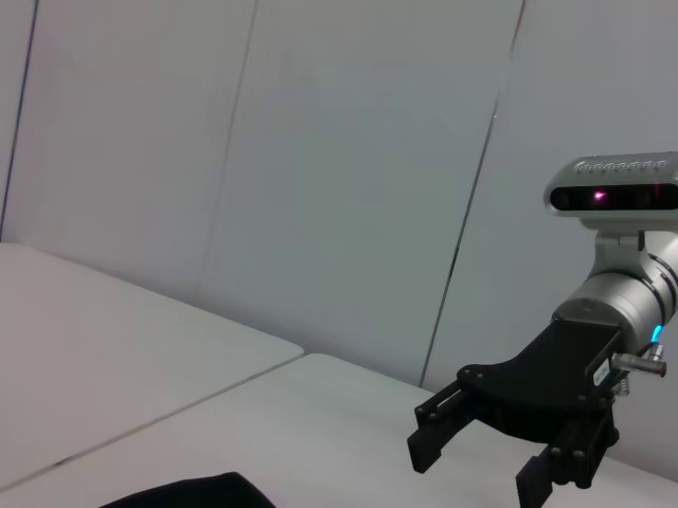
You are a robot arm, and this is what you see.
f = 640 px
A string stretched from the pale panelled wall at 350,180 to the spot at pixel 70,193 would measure 49.0 centimetres.
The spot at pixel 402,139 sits 89.2 centimetres from the camera.
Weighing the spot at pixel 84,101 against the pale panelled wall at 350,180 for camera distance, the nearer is the pale panelled wall at 350,180.
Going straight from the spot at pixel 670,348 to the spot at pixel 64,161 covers 94.6 centimetres.
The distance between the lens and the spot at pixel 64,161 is 108.5 centimetres.
